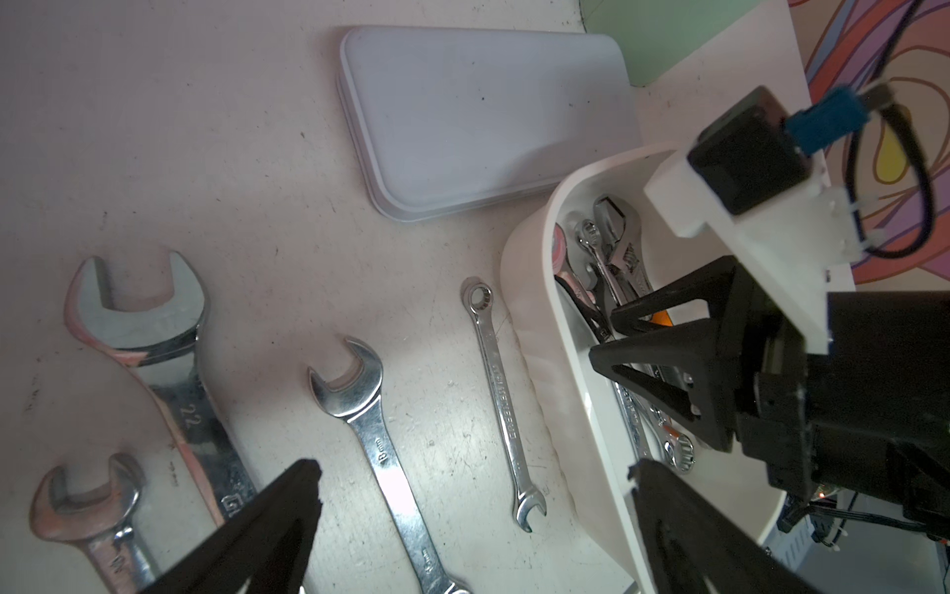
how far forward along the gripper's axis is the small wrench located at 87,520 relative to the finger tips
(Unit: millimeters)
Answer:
15 mm.
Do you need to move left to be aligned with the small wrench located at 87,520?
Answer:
Yep.
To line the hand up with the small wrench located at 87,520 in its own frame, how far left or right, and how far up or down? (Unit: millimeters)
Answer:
Left 151 mm / down 45 mm.
